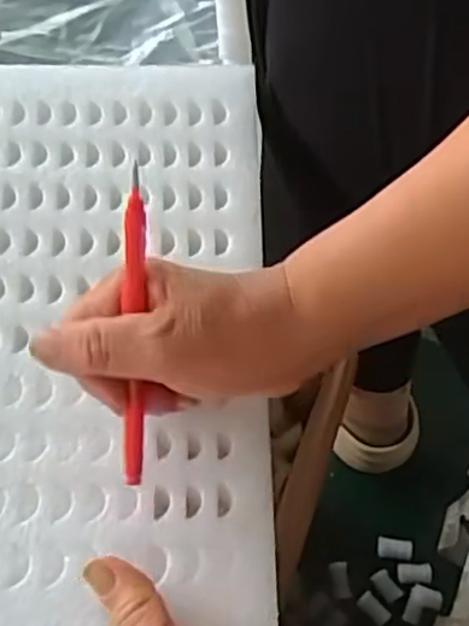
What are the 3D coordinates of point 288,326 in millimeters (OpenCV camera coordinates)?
(22, 6, 301)

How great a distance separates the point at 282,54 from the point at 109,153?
116 millimetres

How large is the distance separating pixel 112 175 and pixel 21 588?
23.5 cm

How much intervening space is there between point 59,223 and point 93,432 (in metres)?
0.128

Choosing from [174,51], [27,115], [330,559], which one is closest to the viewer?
[27,115]

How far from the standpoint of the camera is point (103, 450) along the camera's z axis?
354mm

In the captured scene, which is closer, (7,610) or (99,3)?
(7,610)

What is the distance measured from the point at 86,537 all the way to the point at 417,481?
451 millimetres

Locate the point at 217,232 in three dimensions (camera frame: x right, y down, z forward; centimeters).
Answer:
(-0.9, -4.5, 41.9)

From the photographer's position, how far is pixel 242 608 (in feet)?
1.011

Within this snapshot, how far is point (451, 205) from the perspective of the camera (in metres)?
0.292

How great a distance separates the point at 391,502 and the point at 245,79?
1.390 ft

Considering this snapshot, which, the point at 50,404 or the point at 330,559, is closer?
the point at 50,404

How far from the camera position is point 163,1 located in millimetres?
1006

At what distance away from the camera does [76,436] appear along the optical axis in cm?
35.9

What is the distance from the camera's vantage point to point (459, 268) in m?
0.300

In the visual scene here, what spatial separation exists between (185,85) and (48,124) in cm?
8.6

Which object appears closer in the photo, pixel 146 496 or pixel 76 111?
pixel 146 496

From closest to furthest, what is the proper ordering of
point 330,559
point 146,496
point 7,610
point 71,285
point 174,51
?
point 7,610, point 146,496, point 71,285, point 330,559, point 174,51

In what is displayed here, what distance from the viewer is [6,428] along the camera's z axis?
35.9 centimetres

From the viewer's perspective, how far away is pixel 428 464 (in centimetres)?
70.9

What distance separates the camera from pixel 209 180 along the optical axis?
1.431 feet

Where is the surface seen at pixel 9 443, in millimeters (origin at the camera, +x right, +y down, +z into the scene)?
(-108, 63, 354)
